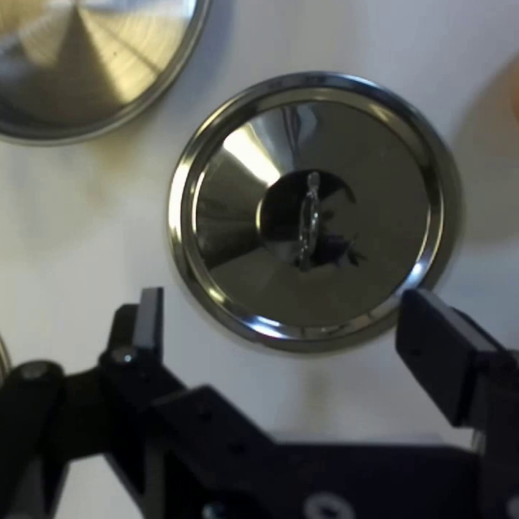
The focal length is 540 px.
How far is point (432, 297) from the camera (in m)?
0.155
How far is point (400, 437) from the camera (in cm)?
20.7
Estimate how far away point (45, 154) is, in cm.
20.0
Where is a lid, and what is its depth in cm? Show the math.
Position in the image: (315, 203)
Edges: (209, 312), (412, 109)
Size in pixels = sqrt((412 - 209)^2 + (312 - 109)^2) = 287 px
Real size ≈ 9.8 cm
Distance from the camera = focal length * real size / size in pixels = 540 * 9.8 / 287 = 18.4 cm
